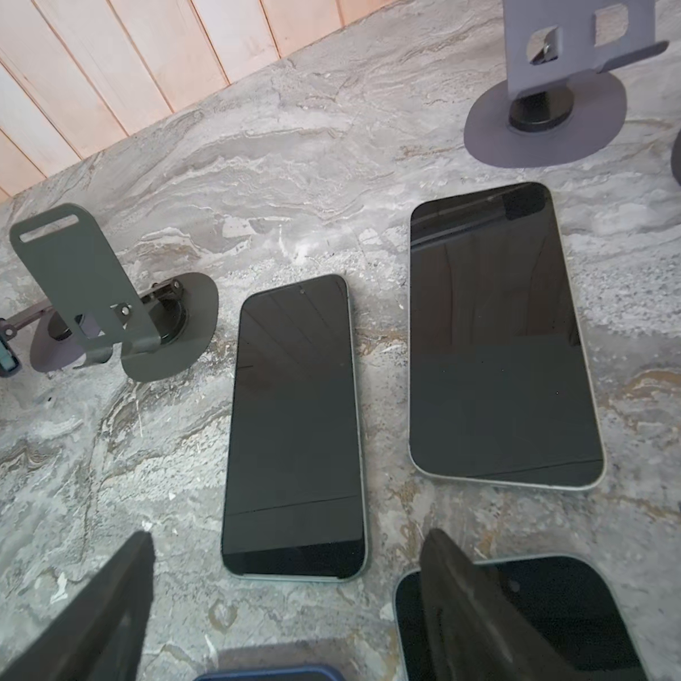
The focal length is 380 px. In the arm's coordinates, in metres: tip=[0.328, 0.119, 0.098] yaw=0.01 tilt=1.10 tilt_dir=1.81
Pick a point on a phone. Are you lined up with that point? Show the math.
Phone: at (295, 480)
Going straight down, the gripper lands at: (360, 570)
Gap right in the picture ≈ -0.027 m
Gap up in the picture ≈ 0.035 m
Picture right, in the arm's axes = (cos(yaw), sin(yaw)) = (cos(0.01), sin(0.01)) = (1.000, 0.010)
Picture up, in the arm's axes = (-sin(yaw), cos(yaw)) = (-0.010, 1.000)
Move = gap right × picture right + gap up × picture up = -0.027 × (1.000, 0.010) + 0.035 × (-0.010, 1.000) = (-0.027, 0.035) m
Target = tip + move = (0.328, 0.119) + (-0.027, 0.035) = (0.301, 0.154) m
Distance to move = √((-0.027)² + 0.035²) = 0.044 m
Lined up (within 0.02 m)? 0.044 ≥ 0.02, so no
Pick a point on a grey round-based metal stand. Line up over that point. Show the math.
Grey round-based metal stand: at (155, 365)
Going straight down, the gripper lands at: (360, 570)
Gap right in the picture ≈ -0.130 m
Gap up in the picture ≈ 0.119 m
Picture right, in the arm's axes = (cos(yaw), sin(yaw)) = (cos(0.01), sin(0.01)) = (1.000, 0.010)
Picture up, in the arm's axes = (-sin(yaw), cos(yaw)) = (-0.010, 1.000)
Move = gap right × picture right + gap up × picture up = -0.130 × (1.000, 0.010) + 0.119 × (-0.010, 1.000) = (-0.131, 0.118) m
Target = tip + move = (0.328, 0.119) + (-0.131, 0.118) = (0.197, 0.237) m
Distance to move = √((-0.131)² + 0.118²) = 0.176 m
Lined up to begin with (within 0.02 m)? 0.176 ≥ 0.02, so no
